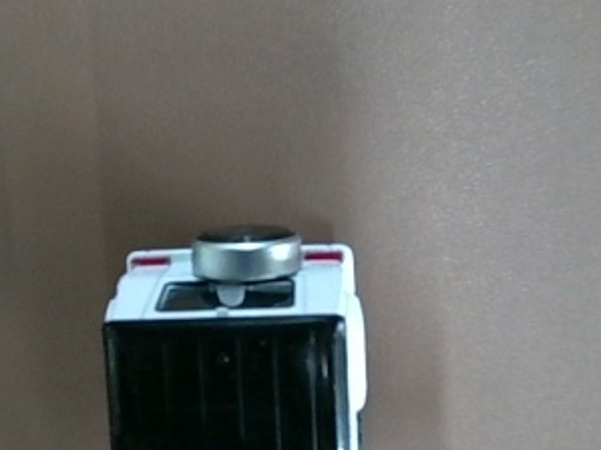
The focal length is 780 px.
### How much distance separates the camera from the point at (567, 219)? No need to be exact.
about 7 inches

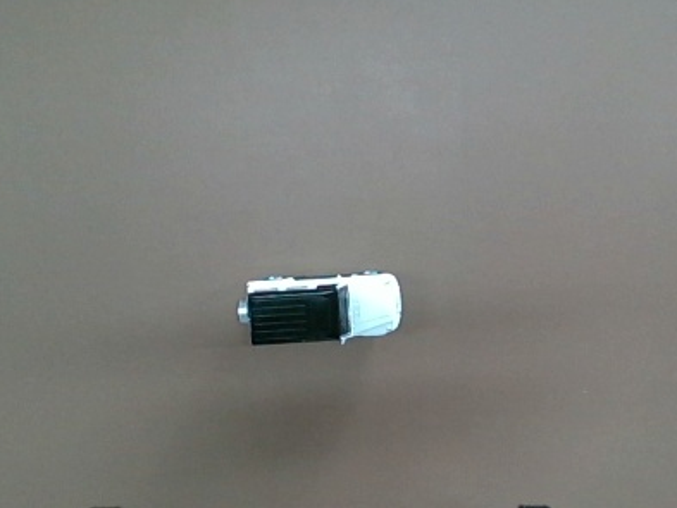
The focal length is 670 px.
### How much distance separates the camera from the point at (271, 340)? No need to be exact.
about 21 inches

